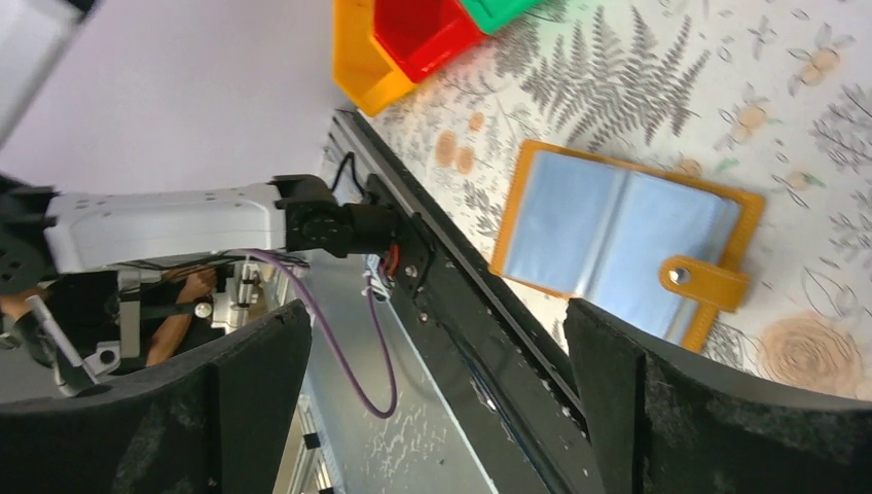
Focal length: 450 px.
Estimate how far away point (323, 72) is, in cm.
71.8
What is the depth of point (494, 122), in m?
0.416
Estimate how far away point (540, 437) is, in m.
0.360
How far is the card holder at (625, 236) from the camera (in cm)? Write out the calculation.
Actual size ~ 15.2 cm
Edge pixels: (504, 214), (748, 278)
Apparent size = sqrt((748 - 504)**2 + (278 - 214)**2) = 252 px
Distance from the camera = focal length * actual size / apparent size = 450 * 15.2 / 252 = 27.1 cm
